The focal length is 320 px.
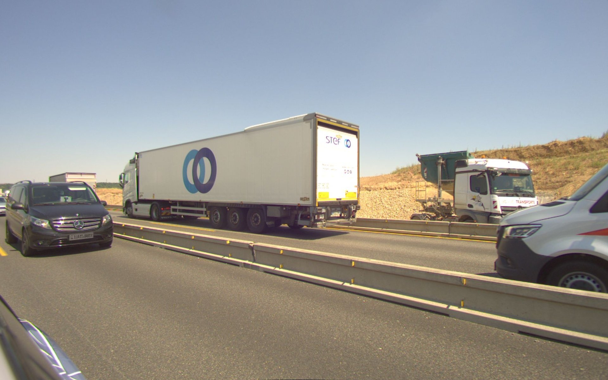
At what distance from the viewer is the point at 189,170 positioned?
1481 centimetres

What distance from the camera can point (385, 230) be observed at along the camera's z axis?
1187 cm

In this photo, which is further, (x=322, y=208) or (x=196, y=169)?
(x=196, y=169)

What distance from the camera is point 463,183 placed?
44.9ft

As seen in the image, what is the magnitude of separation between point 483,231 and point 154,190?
15.6 m

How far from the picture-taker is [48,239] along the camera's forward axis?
8852 millimetres

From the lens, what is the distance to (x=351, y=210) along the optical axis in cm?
959

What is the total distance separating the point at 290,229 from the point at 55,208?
703 cm

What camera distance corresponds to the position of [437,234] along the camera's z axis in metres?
10.6

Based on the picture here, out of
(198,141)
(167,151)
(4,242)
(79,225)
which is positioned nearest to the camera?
(79,225)

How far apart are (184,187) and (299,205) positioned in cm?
737

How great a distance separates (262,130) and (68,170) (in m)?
27.7

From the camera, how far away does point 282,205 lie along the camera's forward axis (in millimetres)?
10827

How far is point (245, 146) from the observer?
39.4 feet

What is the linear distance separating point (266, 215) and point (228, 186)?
7.90ft

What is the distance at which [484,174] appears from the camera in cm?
1270

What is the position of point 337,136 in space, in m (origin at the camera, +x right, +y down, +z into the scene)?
(1.10, -1.49, 9.21)

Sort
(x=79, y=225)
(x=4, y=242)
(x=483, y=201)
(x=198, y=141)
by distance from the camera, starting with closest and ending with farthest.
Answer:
(x=79, y=225)
(x=4, y=242)
(x=483, y=201)
(x=198, y=141)

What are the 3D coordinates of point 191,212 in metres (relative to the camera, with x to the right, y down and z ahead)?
(-5.43, 1.15, 15.88)

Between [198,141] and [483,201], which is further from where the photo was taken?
[198,141]

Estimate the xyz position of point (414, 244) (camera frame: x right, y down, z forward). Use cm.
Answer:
(331, 155, 904)

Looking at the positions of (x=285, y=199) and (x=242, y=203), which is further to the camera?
(x=242, y=203)

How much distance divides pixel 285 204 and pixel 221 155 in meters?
4.10
